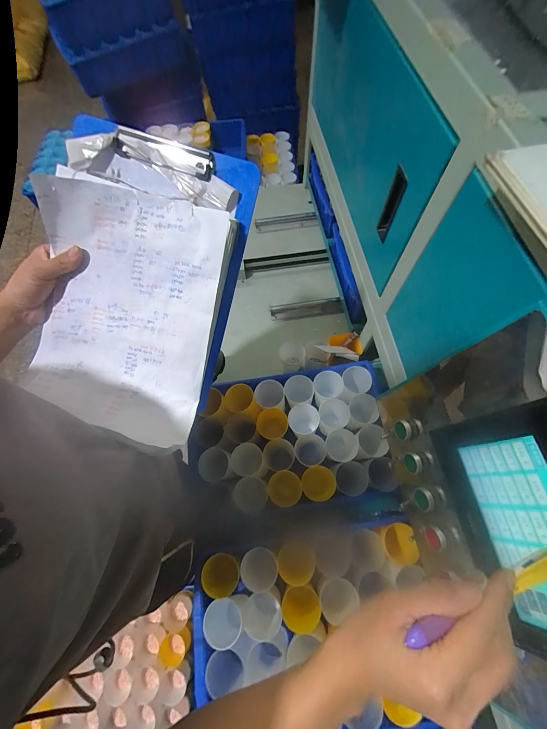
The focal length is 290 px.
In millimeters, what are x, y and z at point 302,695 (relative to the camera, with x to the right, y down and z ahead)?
(22, 252, 222)

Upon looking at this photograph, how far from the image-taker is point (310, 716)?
21.5cm

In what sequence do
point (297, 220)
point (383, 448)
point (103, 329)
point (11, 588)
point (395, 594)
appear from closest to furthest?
point (11, 588)
point (395, 594)
point (103, 329)
point (383, 448)
point (297, 220)

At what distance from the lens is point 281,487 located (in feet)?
1.813

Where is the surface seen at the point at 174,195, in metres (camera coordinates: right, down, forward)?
(-0.112, -0.191, 0.330)

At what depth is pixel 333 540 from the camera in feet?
1.695

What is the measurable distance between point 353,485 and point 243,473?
213mm

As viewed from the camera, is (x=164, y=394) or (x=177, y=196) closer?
(x=177, y=196)

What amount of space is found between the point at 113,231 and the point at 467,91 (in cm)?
52.3

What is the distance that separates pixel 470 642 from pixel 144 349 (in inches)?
15.41

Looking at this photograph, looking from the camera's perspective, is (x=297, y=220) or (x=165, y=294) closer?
(x=165, y=294)

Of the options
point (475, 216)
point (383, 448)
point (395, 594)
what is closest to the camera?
point (395, 594)

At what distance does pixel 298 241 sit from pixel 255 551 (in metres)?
0.857

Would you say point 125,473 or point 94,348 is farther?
point 94,348

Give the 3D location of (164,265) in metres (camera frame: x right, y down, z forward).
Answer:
(-0.126, -0.114, 0.336)

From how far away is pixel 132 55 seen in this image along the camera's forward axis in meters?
1.020

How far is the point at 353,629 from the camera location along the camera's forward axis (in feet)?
0.726

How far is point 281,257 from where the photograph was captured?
932mm

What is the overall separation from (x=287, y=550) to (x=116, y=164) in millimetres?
617

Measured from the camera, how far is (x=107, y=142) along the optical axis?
0.324 metres

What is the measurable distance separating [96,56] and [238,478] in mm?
1473

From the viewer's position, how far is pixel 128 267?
343 millimetres

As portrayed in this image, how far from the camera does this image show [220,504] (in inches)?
21.43
